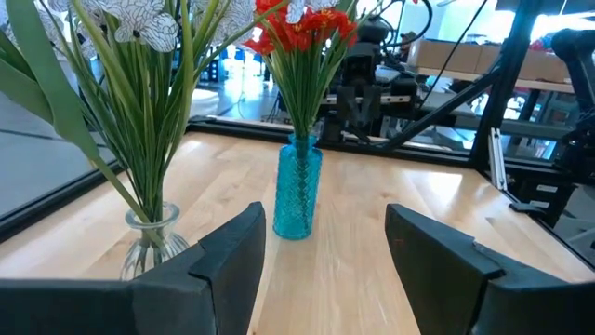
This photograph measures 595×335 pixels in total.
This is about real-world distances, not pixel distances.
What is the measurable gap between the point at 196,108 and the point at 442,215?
219.9 centimetres

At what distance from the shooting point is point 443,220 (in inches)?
19.10

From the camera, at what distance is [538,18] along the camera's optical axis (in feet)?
1.976

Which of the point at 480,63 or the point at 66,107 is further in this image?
the point at 480,63

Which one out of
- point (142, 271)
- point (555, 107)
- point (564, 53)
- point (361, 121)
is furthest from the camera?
point (555, 107)

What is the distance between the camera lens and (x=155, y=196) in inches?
8.28

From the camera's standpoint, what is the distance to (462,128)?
763mm

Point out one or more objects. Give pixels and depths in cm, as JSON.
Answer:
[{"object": "blue vase", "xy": [297, 190], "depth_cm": 36.5}]

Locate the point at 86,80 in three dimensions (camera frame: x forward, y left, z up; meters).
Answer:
(0.173, 0.124, 0.052)

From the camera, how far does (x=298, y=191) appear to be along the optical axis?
364mm

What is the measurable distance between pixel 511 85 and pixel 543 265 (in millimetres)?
423

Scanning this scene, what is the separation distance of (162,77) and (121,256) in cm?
24.9

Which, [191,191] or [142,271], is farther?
[191,191]

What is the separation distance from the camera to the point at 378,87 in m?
0.487

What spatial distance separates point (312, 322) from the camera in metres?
0.280

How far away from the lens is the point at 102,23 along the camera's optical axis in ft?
0.493

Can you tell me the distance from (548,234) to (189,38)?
0.585 metres

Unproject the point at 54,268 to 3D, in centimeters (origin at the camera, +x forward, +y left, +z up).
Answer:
(30.3, 25.0, -9.9)
